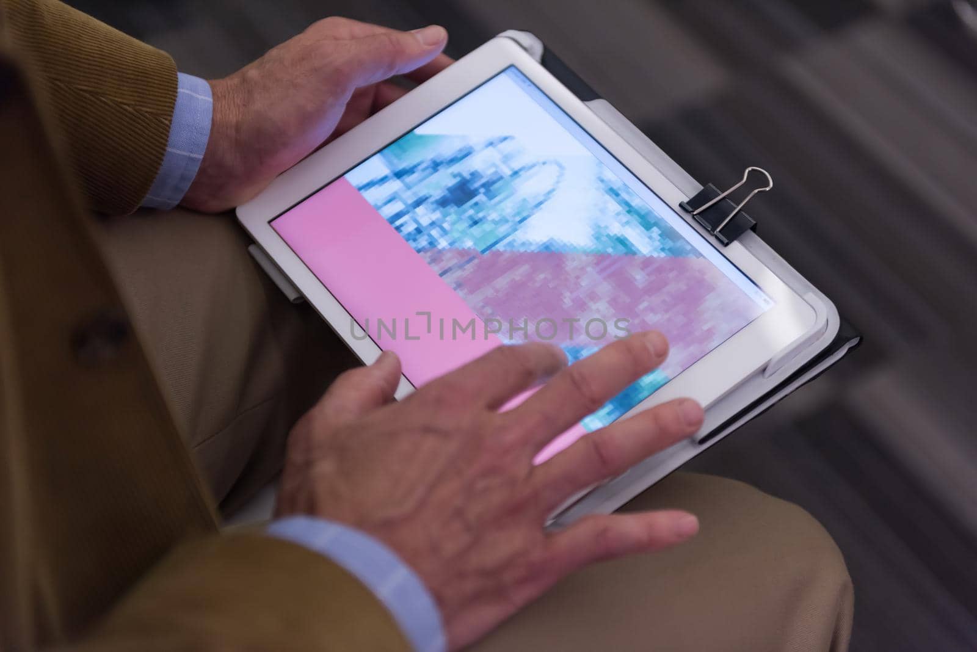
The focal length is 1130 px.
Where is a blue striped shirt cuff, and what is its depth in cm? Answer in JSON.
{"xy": [183, 143], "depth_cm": 58.9}
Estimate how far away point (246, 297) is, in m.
0.600
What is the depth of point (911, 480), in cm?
75.4
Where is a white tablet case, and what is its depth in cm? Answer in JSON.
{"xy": [747, 391], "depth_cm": 55.3}
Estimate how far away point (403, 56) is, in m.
0.612
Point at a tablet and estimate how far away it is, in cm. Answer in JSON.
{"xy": [515, 240], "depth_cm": 57.9}
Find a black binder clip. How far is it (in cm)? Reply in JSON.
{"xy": [725, 210], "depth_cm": 57.0}
